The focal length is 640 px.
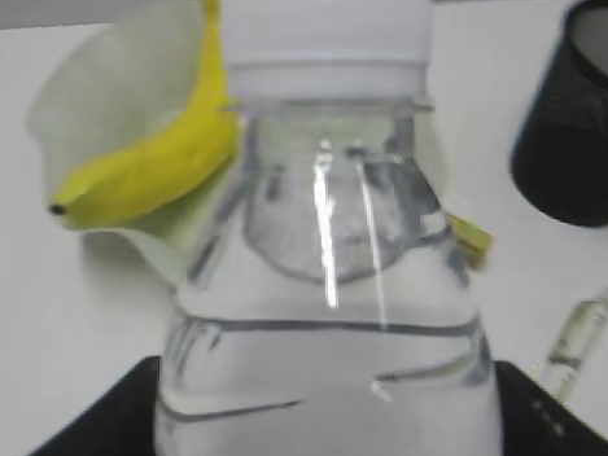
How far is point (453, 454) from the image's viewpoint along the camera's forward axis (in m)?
0.10

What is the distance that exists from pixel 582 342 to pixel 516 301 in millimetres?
38

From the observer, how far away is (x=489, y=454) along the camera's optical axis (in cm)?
10.1

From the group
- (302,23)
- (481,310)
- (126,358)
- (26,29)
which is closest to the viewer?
(302,23)

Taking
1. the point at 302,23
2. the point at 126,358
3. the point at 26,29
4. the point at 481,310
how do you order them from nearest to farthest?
the point at 302,23, the point at 126,358, the point at 481,310, the point at 26,29

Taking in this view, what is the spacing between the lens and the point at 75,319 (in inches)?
12.66

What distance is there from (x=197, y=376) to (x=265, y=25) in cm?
5.5

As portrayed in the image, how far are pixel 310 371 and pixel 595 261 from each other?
1.033 ft

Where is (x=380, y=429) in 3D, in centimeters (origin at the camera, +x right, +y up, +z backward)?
(1.2, -3.1, -9.7)

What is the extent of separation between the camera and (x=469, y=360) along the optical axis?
105 mm

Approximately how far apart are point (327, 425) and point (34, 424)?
237 millimetres

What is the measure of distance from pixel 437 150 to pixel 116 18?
24.9 cm

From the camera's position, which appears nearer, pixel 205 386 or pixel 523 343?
pixel 205 386

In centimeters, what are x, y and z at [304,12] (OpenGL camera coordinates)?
(0.0, 3.2, -9.5)

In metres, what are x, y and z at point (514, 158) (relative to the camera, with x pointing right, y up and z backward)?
(0.131, 0.043, -0.399)

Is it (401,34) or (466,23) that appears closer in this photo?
(401,34)

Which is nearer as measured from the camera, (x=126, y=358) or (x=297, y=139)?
(x=297, y=139)

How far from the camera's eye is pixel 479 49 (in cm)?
47.2

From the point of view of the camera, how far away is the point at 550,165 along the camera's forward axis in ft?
1.20

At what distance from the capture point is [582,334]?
326 millimetres

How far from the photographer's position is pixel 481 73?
45.6cm

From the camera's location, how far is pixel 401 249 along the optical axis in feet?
0.33

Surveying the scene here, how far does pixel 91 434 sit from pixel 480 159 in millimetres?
355
